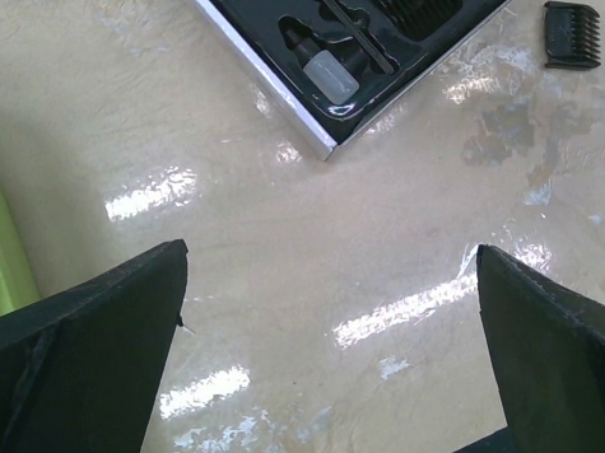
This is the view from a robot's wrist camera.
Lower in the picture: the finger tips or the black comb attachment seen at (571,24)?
the finger tips
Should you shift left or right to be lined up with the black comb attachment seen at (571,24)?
right
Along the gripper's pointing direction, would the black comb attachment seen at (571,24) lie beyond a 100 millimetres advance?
yes
